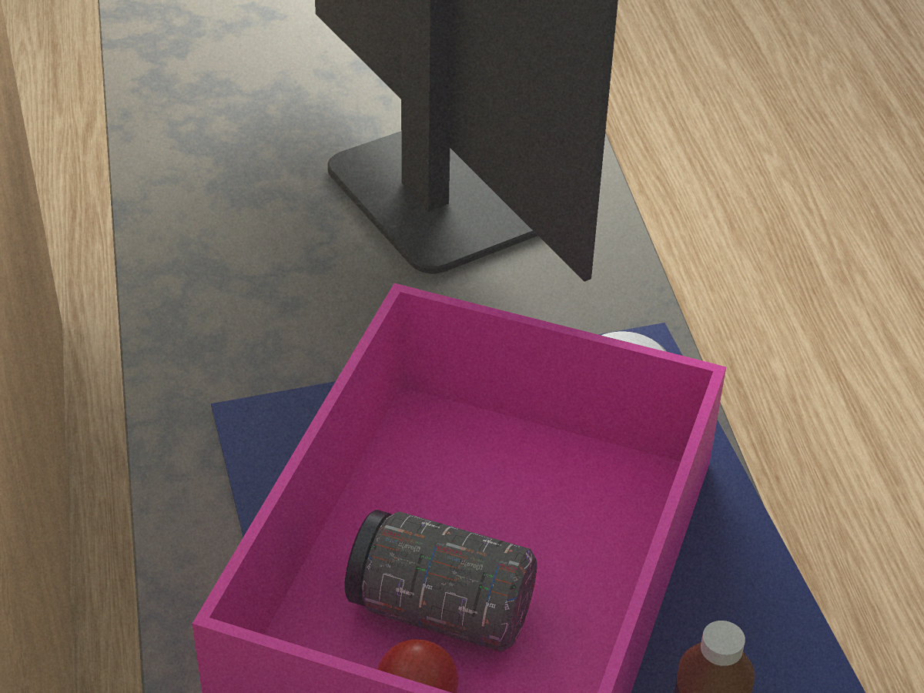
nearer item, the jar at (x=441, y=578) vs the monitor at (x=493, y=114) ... the jar
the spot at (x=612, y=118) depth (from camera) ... 3.35 meters
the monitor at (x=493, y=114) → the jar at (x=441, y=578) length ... 0.50 meters
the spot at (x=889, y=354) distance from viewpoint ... 2.87 meters
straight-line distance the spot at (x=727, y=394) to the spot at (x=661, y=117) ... 0.78 meters
